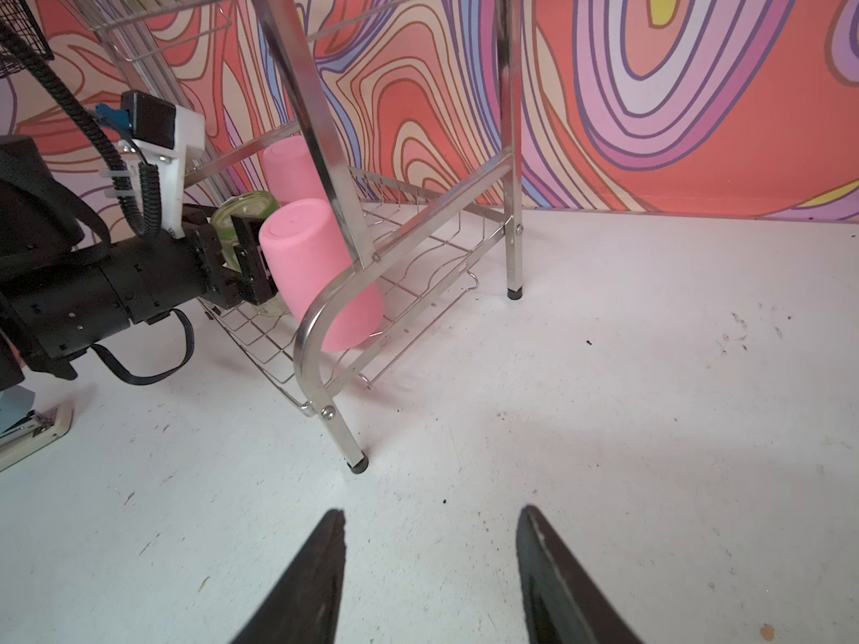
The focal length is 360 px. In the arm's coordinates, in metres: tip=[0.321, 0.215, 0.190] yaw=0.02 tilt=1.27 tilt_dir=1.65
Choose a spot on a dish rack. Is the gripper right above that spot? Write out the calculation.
Dish rack: at (419, 233)
Where the gripper would land: (477, 633)
Error right in the image ≈ -0.005 m
Error up in the image ≈ 0.181 m
Image right, in the arm's axes = (cos(yaw), sin(yaw)) = (cos(0.02), sin(0.02)) = (1.000, 0.020)
Image up, in the arm's axes = (-sin(yaw), cos(yaw)) = (-0.020, 1.000)
Move = error right · image right + error up · image up = -0.005 · (1.000, 0.020) + 0.181 · (-0.020, 1.000) = (-0.009, 0.181) m
Goal = tip + move = (0.321, 0.215) + (-0.009, 0.181) = (0.312, 0.396) m
Distance to move = √((-0.009)² + 0.181²) = 0.181 m
Lined up (within 0.02 m)? 0.181 ≥ 0.02, so no
